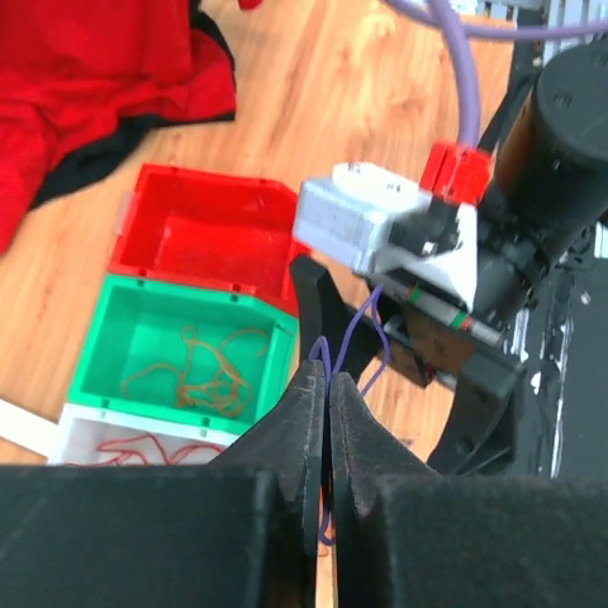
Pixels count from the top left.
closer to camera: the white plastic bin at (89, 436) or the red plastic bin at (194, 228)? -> white plastic bin
